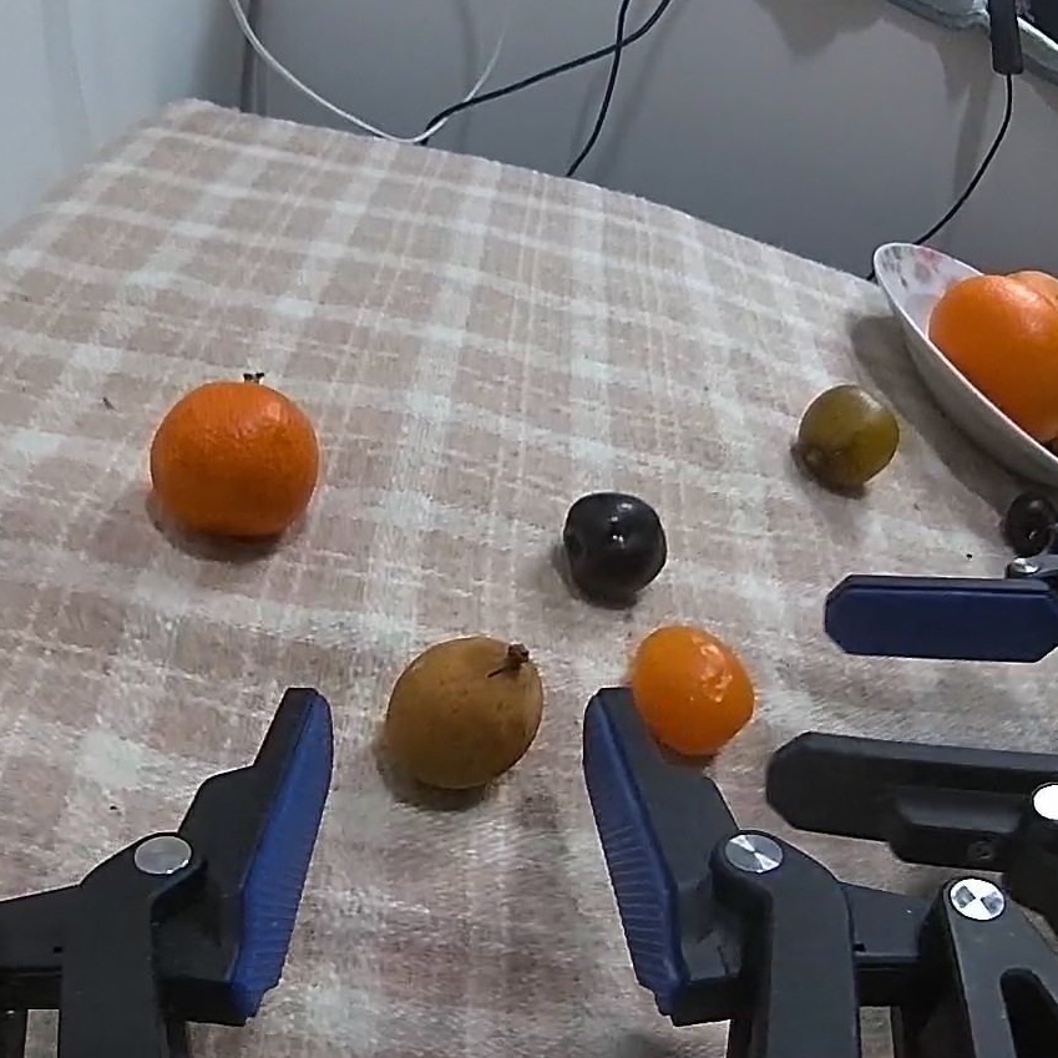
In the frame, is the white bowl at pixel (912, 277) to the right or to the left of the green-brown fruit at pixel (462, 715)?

right

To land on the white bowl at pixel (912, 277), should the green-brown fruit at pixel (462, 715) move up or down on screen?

up

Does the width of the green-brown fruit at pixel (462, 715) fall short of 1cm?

no

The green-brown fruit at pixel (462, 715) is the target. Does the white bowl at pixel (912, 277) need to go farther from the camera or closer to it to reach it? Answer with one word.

closer

